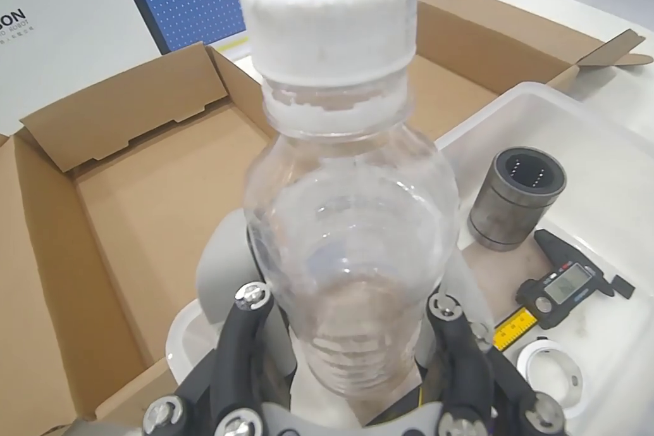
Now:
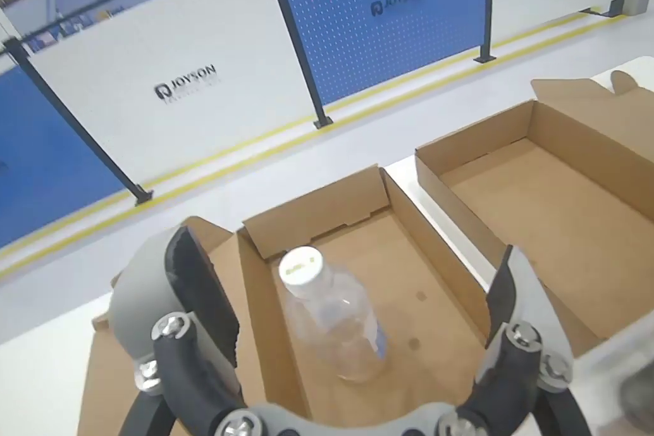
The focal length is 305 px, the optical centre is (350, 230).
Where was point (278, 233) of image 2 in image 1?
[77, 136]
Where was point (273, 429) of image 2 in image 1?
on the gripper
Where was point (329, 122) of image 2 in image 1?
hidden
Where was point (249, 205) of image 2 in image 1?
hidden
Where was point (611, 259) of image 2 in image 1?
[451, 118]
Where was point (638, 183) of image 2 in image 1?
[468, 49]
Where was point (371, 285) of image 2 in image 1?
[209, 178]
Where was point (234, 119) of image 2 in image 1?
[59, 78]
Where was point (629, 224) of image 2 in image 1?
[464, 91]
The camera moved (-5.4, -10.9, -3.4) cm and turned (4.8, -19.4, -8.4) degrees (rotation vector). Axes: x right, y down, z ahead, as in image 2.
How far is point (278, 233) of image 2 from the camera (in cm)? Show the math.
Match in image 1: (77, 136)
Lens distortion: too large to triangulate
Estimated depth ≈ 42.3 cm
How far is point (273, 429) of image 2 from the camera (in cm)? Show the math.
Match in image 1: it moves with the camera, so can't triangulate
Estimated depth ≈ 6.1 cm
